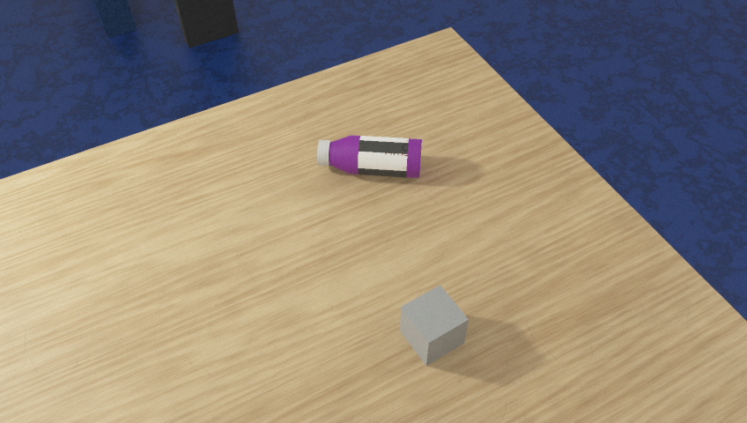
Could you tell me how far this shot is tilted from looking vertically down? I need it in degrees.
40

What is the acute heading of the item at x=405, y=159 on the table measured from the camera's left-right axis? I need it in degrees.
5

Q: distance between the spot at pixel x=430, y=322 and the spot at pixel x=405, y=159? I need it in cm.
21.5

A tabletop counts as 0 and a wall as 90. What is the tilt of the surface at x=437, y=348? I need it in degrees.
90

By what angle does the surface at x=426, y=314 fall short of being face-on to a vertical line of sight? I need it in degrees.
0

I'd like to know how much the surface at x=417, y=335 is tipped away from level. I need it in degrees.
89

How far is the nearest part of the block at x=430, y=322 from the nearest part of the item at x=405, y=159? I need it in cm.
16.6

